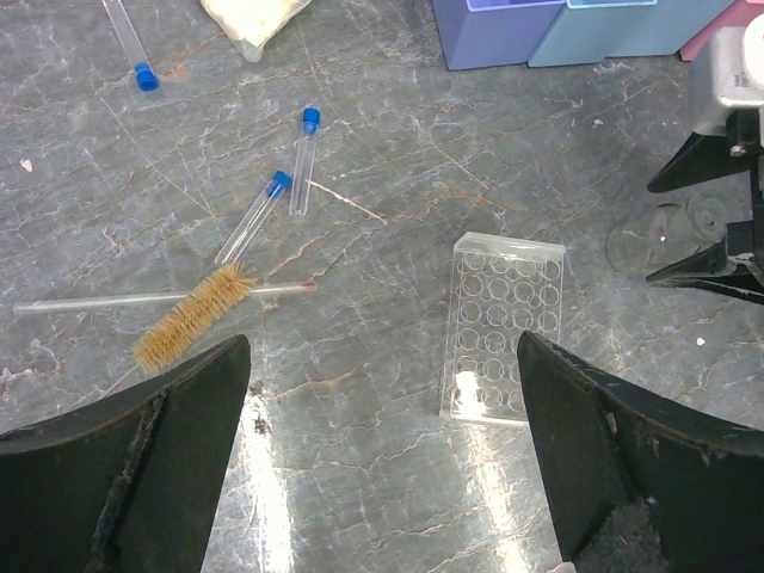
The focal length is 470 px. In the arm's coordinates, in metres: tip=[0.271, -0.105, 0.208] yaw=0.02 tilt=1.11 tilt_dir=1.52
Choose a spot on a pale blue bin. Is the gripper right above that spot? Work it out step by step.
Pale blue bin: at (587, 32)
Where the gripper would land: (353, 374)
Gap right in the image ~ 0.178 m
Gap up in the image ~ 0.260 m
Image right, in the arm's axes = (cos(yaw), sin(yaw)) = (cos(0.02), sin(0.02)) = (1.000, 0.020)
Image up, in the arm's axes = (-sin(yaw), cos(yaw)) = (-0.020, 1.000)
Move = gap right * image right + gap up * image up = 0.178 * (1.000, 0.020) + 0.260 * (-0.020, 1.000) = (0.173, 0.264) m
New position = tip + move = (0.271, -0.105) + (0.173, 0.264) = (0.444, 0.159) m
Length of the move = sqrt(0.173**2 + 0.264**2) = 0.316 m
Lined up (within 0.02 m)? 0.316 >= 0.02, so no
